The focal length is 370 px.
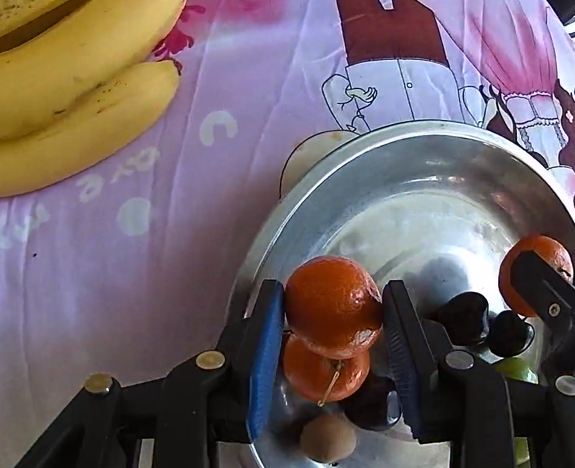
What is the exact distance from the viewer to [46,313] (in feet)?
0.544

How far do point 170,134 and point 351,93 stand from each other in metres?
0.115

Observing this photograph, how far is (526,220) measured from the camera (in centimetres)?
21.8

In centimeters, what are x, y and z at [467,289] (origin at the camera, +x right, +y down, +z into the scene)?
(11.3, 3.8, 21.4)

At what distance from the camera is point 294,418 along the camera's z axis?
17.9cm

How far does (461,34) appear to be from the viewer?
0.828 feet

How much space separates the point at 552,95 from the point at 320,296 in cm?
30.4

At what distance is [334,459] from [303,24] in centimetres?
26.5

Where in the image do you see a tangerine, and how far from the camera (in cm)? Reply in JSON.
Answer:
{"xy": [331, 304], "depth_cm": 11.8}

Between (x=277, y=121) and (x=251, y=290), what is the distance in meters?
0.104

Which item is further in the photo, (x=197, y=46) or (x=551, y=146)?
(x=551, y=146)

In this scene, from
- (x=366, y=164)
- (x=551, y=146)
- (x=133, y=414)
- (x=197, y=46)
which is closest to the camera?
(x=133, y=414)

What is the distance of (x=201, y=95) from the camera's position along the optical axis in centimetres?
20.3

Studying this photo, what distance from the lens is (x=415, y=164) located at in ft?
0.654

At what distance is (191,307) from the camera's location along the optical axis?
0.181 metres

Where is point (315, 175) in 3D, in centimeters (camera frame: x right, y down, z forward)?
(1.3, -2.7, 16.7)

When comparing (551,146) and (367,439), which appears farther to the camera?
(551,146)

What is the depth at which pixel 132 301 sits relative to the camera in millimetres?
175
